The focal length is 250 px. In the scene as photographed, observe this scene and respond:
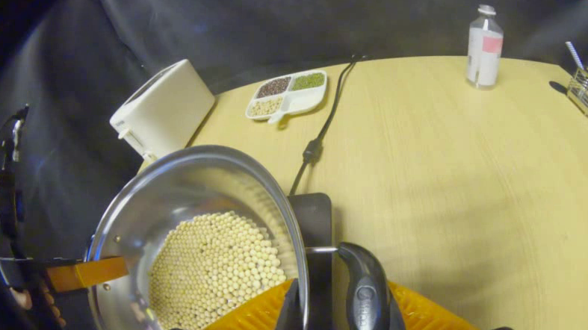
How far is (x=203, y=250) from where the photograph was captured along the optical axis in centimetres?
21.7

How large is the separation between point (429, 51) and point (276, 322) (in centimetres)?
63.3

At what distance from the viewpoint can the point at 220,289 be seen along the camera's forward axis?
0.183m

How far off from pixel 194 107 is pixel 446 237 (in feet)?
1.713

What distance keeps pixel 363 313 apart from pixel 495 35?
46.6cm

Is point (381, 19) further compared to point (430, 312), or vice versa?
point (381, 19)

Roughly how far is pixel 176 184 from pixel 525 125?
19.52 inches

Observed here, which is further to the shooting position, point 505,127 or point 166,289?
point 505,127

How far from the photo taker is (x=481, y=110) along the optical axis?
0.300 meters

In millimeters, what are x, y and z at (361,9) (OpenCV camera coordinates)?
(122, -394, 412)

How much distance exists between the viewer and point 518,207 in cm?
18.5

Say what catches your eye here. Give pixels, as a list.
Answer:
- black power cord [313, 151]

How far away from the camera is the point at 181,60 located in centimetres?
55.8

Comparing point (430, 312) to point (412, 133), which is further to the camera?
point (412, 133)

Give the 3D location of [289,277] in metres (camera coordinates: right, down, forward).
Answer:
(-0.007, 0.097, 0.168)

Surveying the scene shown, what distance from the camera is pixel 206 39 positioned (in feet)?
1.672

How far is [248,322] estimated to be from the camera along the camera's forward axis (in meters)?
0.088

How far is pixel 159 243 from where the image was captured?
24.0 cm
